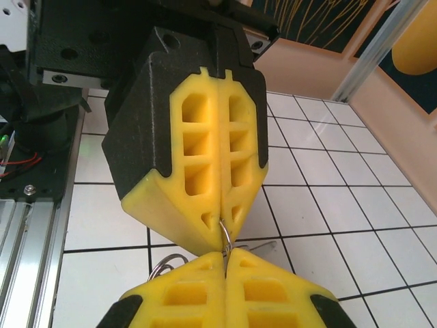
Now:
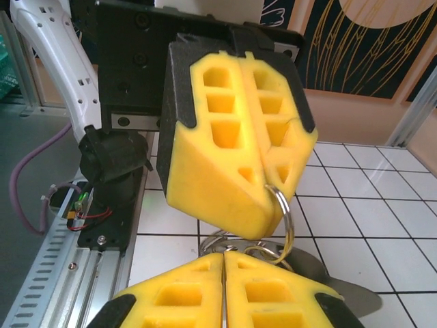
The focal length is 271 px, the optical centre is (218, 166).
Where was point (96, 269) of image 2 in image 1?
[25, 223]
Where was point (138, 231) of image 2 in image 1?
[75, 180]
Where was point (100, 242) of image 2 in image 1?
[28, 193]
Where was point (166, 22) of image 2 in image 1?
moved
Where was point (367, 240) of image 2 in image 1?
[310, 188]
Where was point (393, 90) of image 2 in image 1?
[344, 44]
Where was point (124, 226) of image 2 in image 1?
[58, 174]
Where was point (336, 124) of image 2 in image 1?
[288, 74]
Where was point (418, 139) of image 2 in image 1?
[359, 95]
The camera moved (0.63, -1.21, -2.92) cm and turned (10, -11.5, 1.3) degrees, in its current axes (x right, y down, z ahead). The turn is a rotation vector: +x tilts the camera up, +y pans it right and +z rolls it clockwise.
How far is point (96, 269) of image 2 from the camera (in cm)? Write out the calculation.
Match in image 1: (25, 223)
Lens distortion: small
Without the rotation = (25, 223) rotated by (-10, 11.5, -1.3) degrees = (92, 269)
Shift in x = 92 - 96 = -4 px, too small to triangulate
Estimated depth ≈ 37.2 cm
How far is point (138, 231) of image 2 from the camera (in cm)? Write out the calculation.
Match in image 1: (75, 180)
Lens distortion: small
Without the rotation = (75, 180) rotated by (-10, 11.5, -1.3) degrees = (137, 228)
Shift in y = 228 - 231 = -3 px, too small to triangulate
Estimated depth ≈ 42.8 cm
